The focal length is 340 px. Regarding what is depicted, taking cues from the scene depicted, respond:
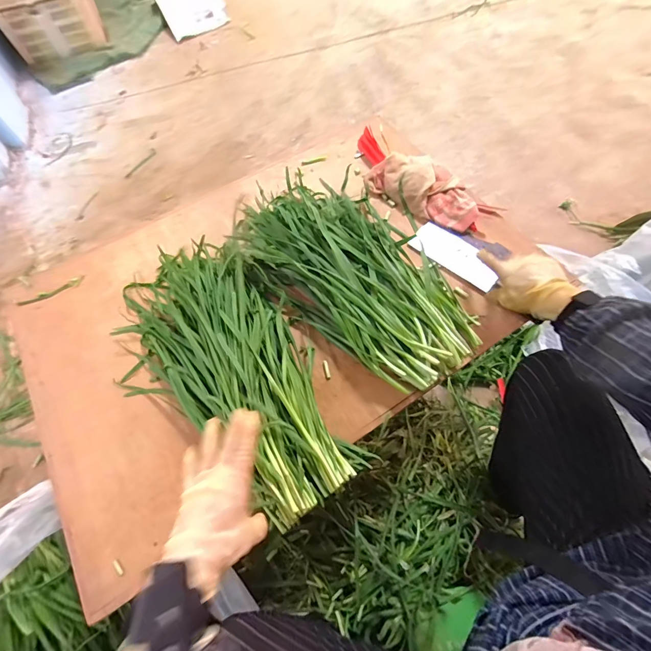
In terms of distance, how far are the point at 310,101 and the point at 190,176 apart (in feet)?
2.017

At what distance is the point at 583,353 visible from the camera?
41.7 cm

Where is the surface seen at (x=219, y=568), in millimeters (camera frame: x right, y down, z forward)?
(-95, 218, 307)

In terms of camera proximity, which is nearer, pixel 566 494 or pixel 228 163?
pixel 566 494

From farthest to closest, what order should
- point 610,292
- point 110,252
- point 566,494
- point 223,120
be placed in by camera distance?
point 223,120
point 610,292
point 110,252
point 566,494

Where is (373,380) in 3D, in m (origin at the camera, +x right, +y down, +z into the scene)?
(0.077, 0.088, 0.548)

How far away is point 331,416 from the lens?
21.04 inches

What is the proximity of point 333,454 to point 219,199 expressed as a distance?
1.895ft

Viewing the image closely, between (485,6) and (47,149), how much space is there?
6.800 ft

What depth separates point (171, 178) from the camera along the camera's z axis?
4.489 ft

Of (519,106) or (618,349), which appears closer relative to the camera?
(618,349)

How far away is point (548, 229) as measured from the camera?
1.178 m

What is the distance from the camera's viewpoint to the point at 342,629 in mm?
590

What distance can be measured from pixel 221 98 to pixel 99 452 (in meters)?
1.562

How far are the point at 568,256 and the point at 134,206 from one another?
55.96 inches

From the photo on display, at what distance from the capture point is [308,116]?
146.3 cm

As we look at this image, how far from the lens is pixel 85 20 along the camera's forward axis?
159.6 centimetres

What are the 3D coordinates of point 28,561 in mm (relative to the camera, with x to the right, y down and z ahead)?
(-471, 374, 545)

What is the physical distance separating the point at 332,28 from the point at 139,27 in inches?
39.39

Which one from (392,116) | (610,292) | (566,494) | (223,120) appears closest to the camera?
(566,494)

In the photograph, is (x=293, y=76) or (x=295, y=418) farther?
(x=293, y=76)

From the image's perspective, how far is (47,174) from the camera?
1358mm

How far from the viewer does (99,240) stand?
121.5 cm
